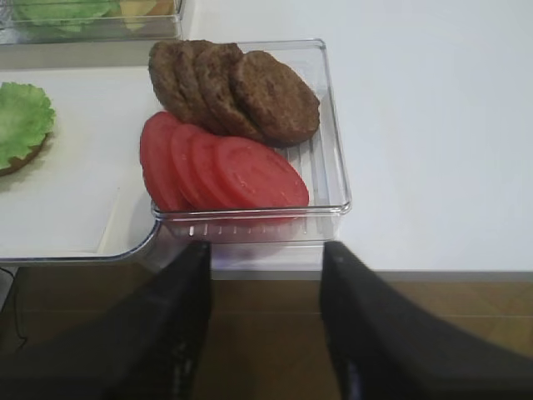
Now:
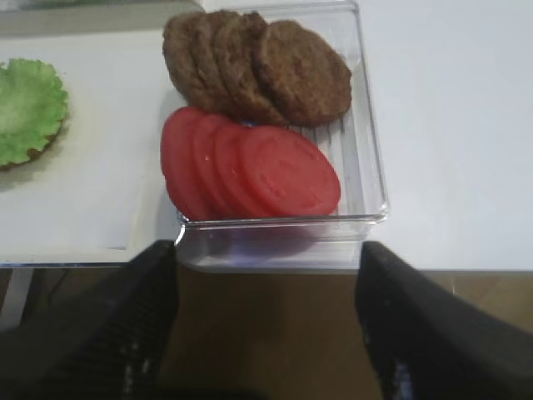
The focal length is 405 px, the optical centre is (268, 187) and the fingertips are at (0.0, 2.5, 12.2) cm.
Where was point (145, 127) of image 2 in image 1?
[125, 144]
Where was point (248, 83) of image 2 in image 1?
[225, 97]
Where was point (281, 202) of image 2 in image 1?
[253, 198]
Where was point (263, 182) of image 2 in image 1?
[236, 180]
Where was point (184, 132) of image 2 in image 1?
[163, 133]
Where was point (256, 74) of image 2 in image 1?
[233, 91]
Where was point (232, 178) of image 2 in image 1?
[207, 175]
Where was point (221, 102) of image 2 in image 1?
[199, 113]
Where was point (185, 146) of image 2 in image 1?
[163, 144]
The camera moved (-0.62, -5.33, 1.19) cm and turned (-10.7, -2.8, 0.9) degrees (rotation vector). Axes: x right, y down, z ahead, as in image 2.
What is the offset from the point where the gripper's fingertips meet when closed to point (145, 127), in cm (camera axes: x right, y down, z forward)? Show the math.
Same point in image 1: (125, 144)
Lens distortion: small
Without the rotation = (125, 144) rotated by (10.7, 2.8, -0.9) degrees = (141, 69)
Disparity in y = 69 - 127 = -58 px
Pixels from centre = 69 - 187 = -118 px
Depth = (focal length · move down - pixels from centre · move ahead) / disparity = (405 · (-5.33) - (-118) · 1.19) / (-58) = (-2158.65 - (-140.42)) / (-58) = -2018.23 / (-58) = 34.8 cm
Right of the camera = (x - centre x) · depth / focal length = (145 - 268) · 34.8 / 405 = -10.6 cm
Down from the camera = (y - centre y) · depth / focal length = (127 - 187) · 34.8 / 405 = -5.2 cm
From the fingertips = (right, down, depth) - fingertips = (-10.6, -5.2, 34.8) - (0.0, 2.5, 12.2) = (-10.6, -7.7, 22.6) cm
Between the fingers? no
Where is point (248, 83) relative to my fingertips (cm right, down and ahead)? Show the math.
Same point in image 1: (225, 97)
Lens distortion: small
Without the rotation = (225, 97) rotated by (10.7, 2.8, -0.9) degrees = (241, 14)
Disparity in y = 14 - 83 = -69 px
Pixels from centre = 14 - 187 = -173 px
Depth = (focal length · move down - pixels from centre · move ahead) / disparity = (405 · (-5.33) - (-173) · 1.19) / (-69) = (-2158.65 - (-205.87)) / (-69) = -1952.78 / (-69) = 28.3 cm
Right of the camera = (x - centre x) · depth / focal length = (248 - 268) · 28.3 / 405 = -1.4 cm
Down from the camera = (y - centre y) · depth / focal length = (83 - 187) · 28.3 / 405 = -7.3 cm
From the fingertips = (right, down, depth) - fingertips = (-1.4, -7.3, 28.3) - (0.0, 2.5, 12.2) = (-1.4, -9.8, 16.1) cm
Between the fingers? no
